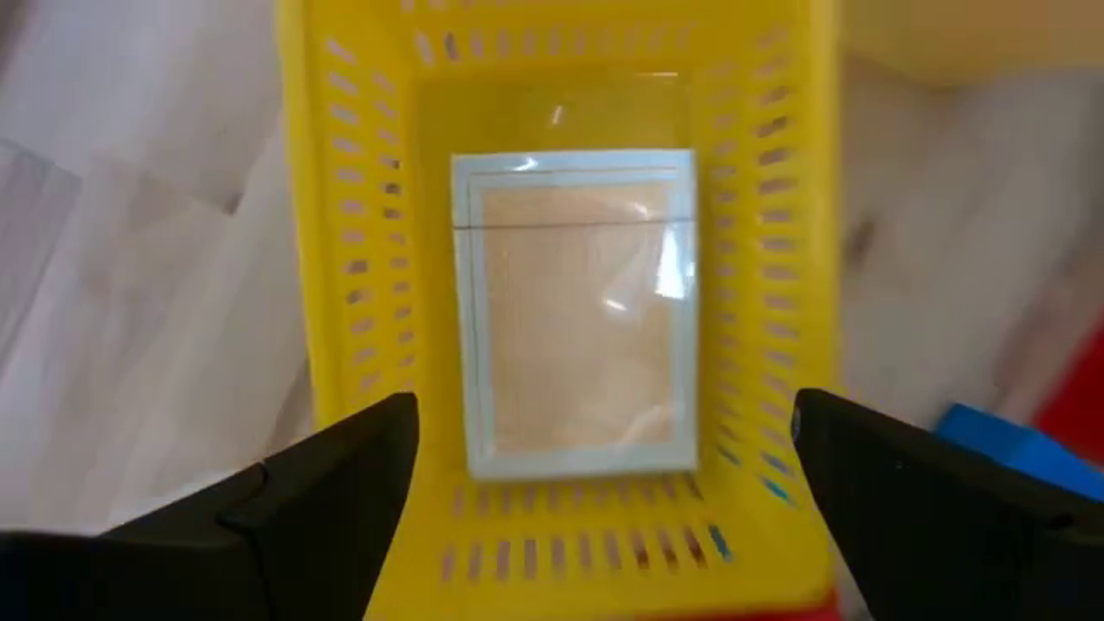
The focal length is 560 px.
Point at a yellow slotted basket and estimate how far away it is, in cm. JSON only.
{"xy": [426, 80], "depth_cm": 15.8}
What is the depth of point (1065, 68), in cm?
17.5
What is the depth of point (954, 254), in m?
0.180
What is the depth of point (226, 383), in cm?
17.3
